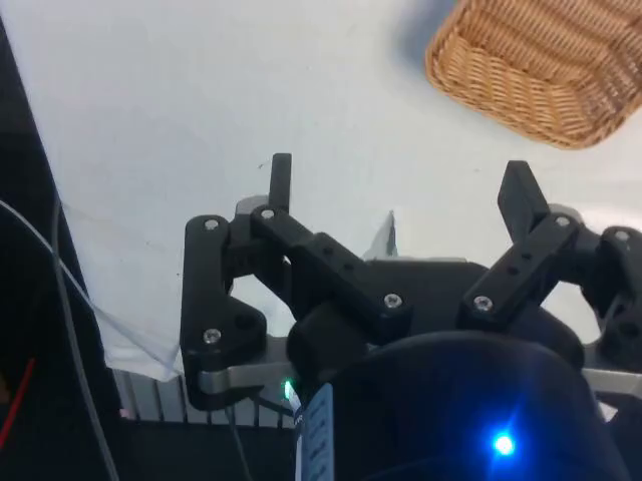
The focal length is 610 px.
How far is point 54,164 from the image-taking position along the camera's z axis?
25.99 inches

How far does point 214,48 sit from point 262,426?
710 mm

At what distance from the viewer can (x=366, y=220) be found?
0.708 meters

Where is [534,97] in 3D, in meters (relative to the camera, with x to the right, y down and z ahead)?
(0.191, -0.139, 0.555)

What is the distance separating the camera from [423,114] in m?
0.602

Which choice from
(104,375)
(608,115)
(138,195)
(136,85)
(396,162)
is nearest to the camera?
(608,115)

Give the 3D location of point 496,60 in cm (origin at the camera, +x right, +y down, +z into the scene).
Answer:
(15.2, -16.8, 54.0)

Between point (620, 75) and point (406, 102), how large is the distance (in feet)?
0.612

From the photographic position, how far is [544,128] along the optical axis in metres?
0.545

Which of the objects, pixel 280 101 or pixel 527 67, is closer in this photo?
pixel 527 67

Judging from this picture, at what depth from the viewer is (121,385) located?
0.966 meters

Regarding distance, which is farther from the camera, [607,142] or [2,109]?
[2,109]

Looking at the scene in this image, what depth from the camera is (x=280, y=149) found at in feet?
2.089

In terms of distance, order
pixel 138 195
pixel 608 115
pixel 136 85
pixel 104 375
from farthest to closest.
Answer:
pixel 104 375 → pixel 138 195 → pixel 136 85 → pixel 608 115

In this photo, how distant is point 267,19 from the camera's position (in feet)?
1.761

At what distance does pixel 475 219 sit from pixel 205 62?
34.3 centimetres

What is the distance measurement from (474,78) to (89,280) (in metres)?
0.542

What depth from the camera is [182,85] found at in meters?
0.587

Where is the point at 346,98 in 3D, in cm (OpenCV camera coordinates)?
(2.3, -14.8, 59.1)

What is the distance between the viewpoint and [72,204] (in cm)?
70.2

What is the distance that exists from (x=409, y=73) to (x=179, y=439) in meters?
0.766

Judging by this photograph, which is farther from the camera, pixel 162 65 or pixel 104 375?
pixel 104 375

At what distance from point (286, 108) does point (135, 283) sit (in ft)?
1.106
